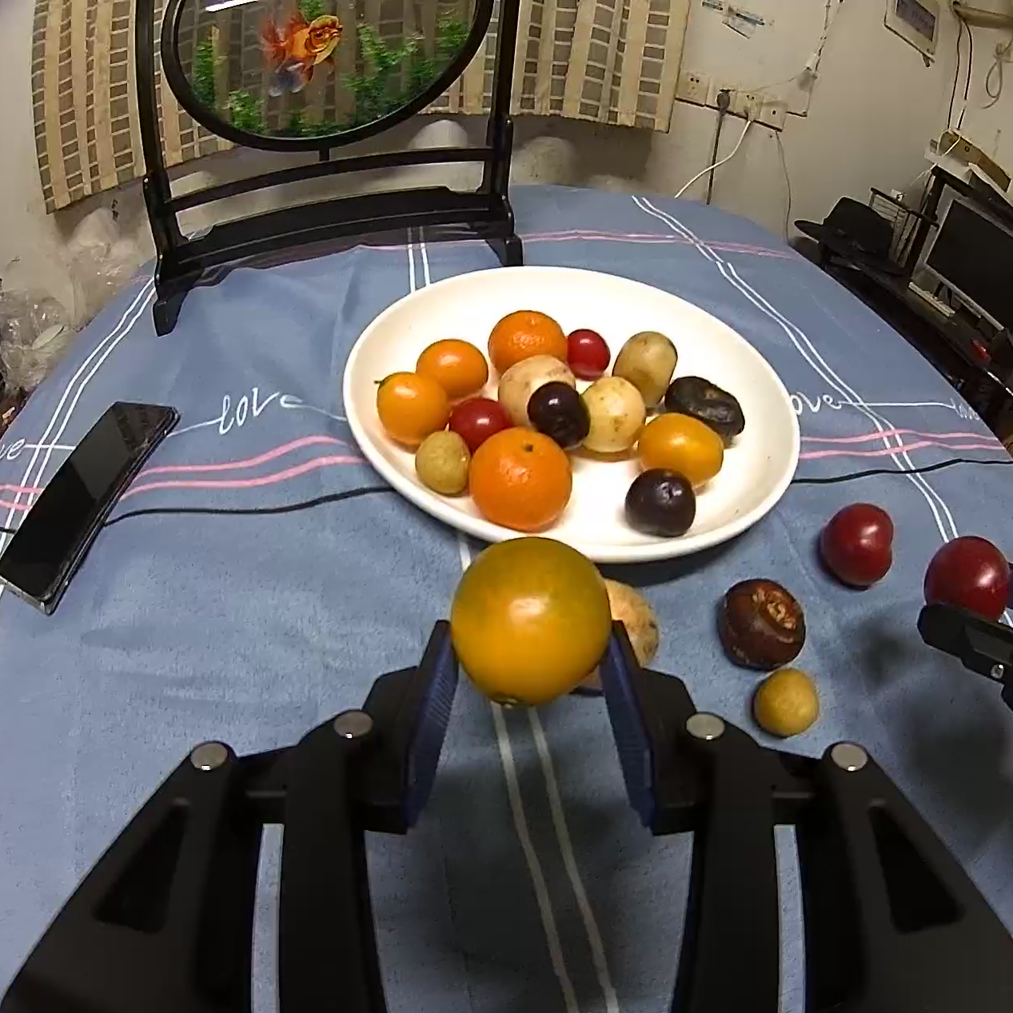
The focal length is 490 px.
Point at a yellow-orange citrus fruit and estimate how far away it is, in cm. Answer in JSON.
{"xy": [531, 620], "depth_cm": 9.7}
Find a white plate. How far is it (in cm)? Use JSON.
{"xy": [767, 447], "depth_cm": 24.7}
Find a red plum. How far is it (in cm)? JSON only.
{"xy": [855, 544], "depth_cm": 19.9}
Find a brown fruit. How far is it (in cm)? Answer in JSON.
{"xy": [760, 624], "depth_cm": 17.6}
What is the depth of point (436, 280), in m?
0.390
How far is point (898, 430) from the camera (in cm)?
29.4
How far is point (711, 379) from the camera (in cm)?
30.0
